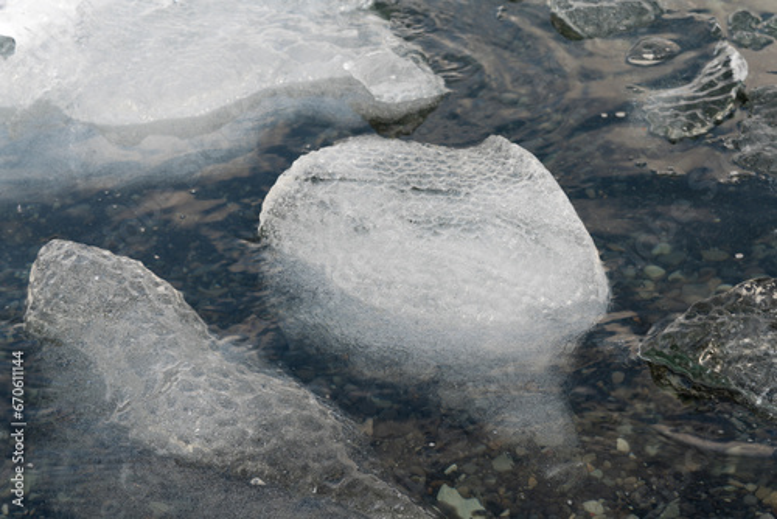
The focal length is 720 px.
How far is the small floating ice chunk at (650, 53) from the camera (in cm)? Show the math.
Opposite edges: (628, 51), (679, 51)
Physical size ~ 26.2 cm
Size in pixels = 679 - 628 = 51 px
Distance = focal length * physical size / size in pixels = 720 * 26.2 / 51 = 369.9 cm
